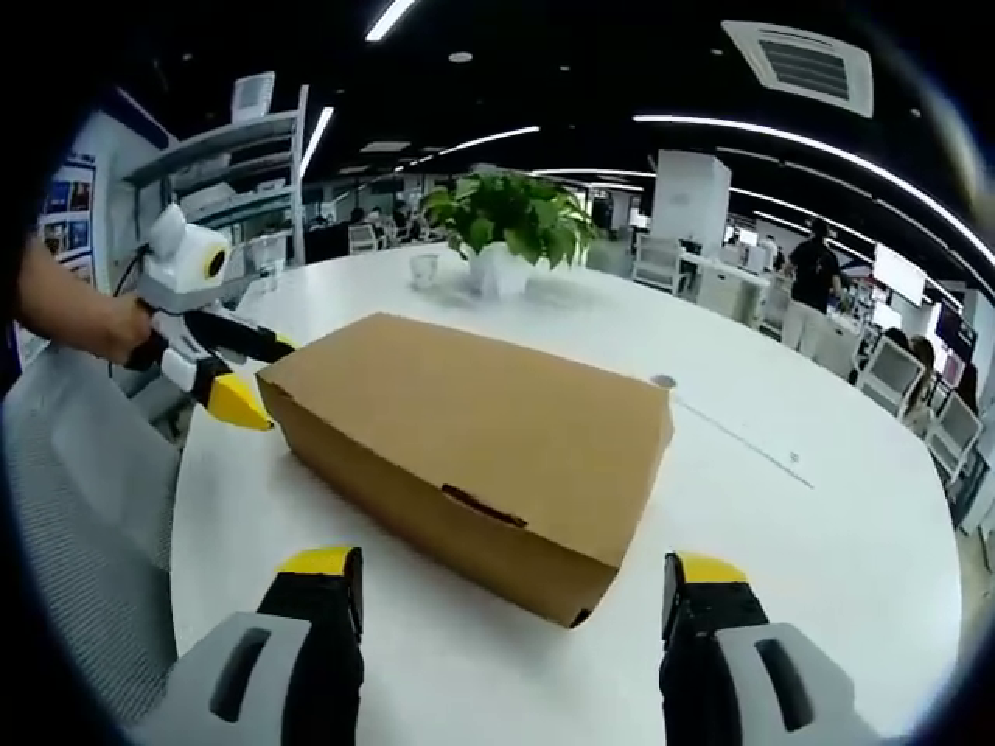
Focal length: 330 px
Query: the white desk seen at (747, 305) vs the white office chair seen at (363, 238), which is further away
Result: The white office chair
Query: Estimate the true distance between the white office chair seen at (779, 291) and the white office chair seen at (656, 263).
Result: 126.8 centimetres
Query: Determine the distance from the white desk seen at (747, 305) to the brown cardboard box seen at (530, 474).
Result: 335.6 centimetres
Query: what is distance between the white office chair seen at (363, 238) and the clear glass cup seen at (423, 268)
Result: 434.1 centimetres
